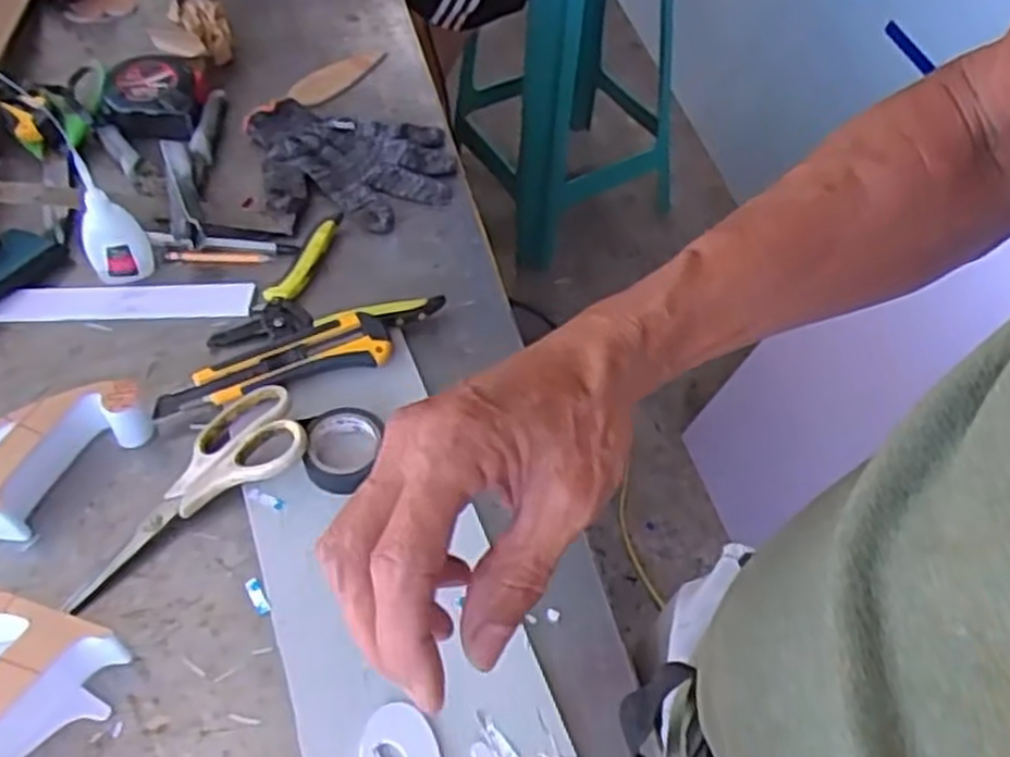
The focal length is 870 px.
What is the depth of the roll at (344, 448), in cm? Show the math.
Edge pixels: (342, 407), (342, 495)
Real span ~ 5.9 cm
Apparent span = 495 - 407 = 88 px
Distance = focal length * real span / apparent span = 870 * 5.9 / 88 = 58.3 cm
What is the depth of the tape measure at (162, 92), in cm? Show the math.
Edge pixels: (103, 93), (208, 93)
Real span ~ 9.8 cm
Apparent span = 208 - 103 = 105 px
Distance = focal length * real span / apparent span = 870 * 9.8 / 105 = 81.2 cm
